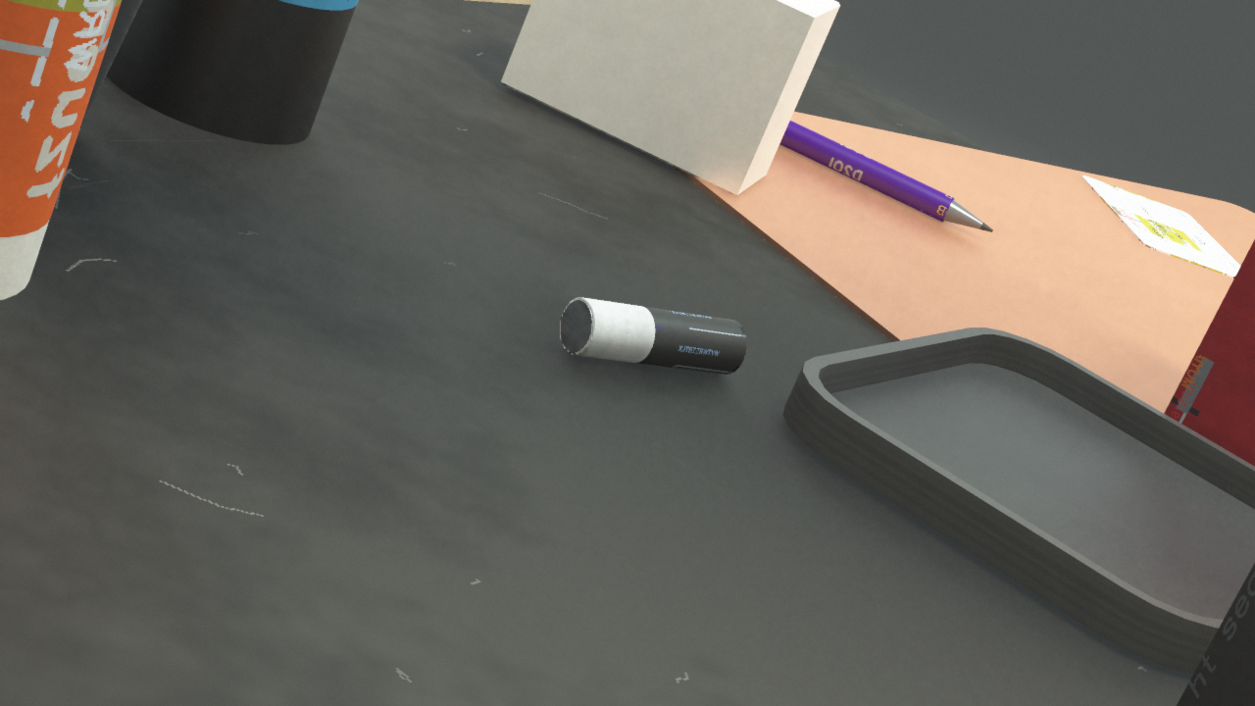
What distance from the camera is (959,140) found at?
98.9 centimetres

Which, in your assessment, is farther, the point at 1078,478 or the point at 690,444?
the point at 1078,478

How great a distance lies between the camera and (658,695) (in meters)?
0.431

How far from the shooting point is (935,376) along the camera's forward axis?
0.657m

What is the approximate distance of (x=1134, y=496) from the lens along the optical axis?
2.063ft

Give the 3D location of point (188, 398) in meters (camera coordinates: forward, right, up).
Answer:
(0.468, -0.088, -0.009)

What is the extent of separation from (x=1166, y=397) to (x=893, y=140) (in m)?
0.221

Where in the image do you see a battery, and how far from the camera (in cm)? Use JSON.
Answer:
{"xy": [652, 336], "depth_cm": 57.8}

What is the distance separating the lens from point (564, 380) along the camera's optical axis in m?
0.557

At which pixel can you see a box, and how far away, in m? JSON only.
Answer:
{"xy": [677, 75], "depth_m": 0.755}

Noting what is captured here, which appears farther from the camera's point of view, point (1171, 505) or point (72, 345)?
point (1171, 505)

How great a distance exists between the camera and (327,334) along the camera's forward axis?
0.526 meters

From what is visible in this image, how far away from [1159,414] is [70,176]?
31.6 centimetres

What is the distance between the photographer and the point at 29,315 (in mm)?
474

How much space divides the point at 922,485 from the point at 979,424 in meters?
0.081

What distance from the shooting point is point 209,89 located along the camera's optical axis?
61.6 centimetres

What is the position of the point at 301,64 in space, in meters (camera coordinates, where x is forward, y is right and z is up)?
(0.624, -0.087, 0.077)

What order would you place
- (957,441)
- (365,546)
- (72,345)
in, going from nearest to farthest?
(365,546)
(72,345)
(957,441)

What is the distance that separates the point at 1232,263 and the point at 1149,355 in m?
0.202
